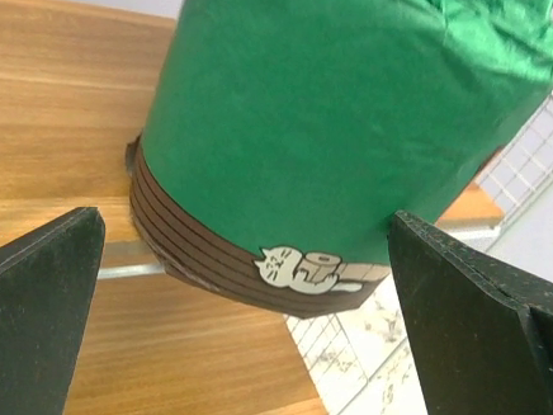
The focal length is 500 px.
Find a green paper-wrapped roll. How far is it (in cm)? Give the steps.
Pixel: (338, 93)
Edge pixels: (176, 27), (522, 124)
Apparent size = sqrt((522 - 176)^2 + (124 - 27)^2) = 359 px
Real size ≈ 9.4 cm
Depth = focal length * real size / apparent size = 500 * 9.4 / 359 = 13.1 cm
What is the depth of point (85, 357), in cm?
38.1
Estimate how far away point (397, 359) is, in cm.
51.5
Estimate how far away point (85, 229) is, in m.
0.139
